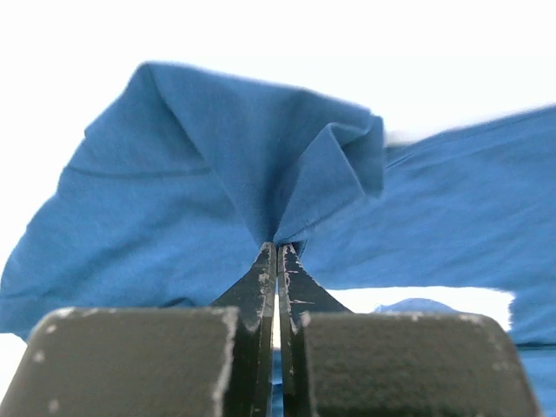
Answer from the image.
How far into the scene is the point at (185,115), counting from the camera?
17.3 cm
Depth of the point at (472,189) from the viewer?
20.1 cm
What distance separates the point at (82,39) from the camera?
18.1 cm
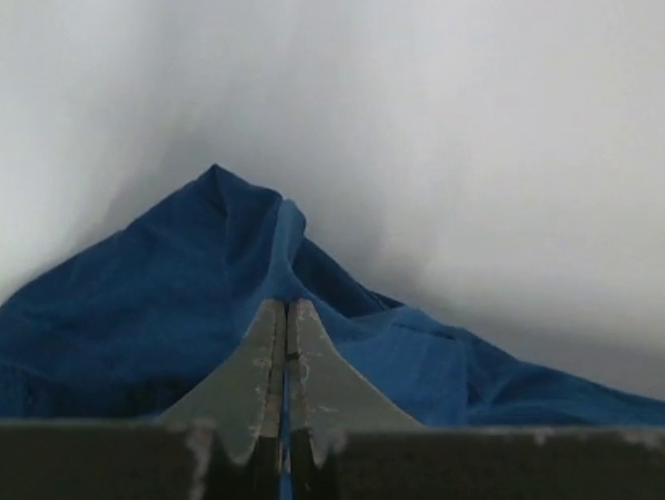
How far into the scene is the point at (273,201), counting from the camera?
31.6 cm
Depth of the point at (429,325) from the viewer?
34.1 cm
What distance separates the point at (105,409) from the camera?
32.1 cm
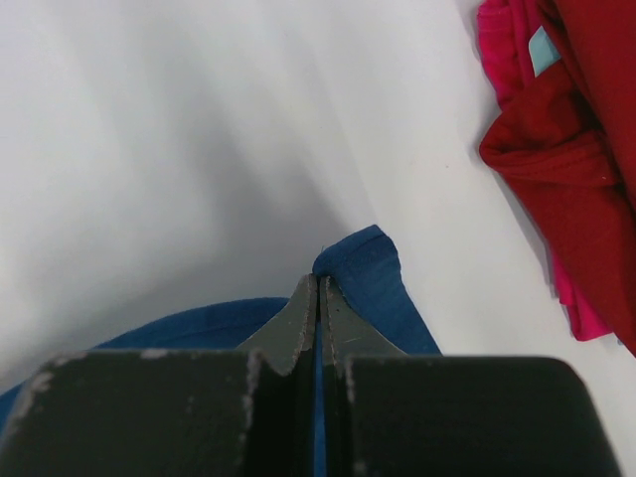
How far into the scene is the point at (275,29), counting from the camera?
22.2 cm
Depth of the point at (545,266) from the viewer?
23.5 cm
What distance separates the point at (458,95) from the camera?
22.6 cm
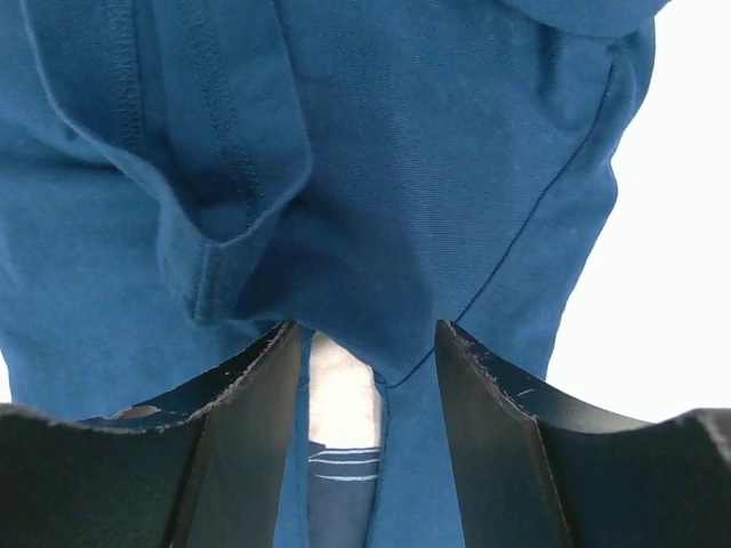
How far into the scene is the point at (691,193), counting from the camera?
17.5 cm
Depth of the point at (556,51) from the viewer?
14.2 cm
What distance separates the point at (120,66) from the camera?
12.3 cm
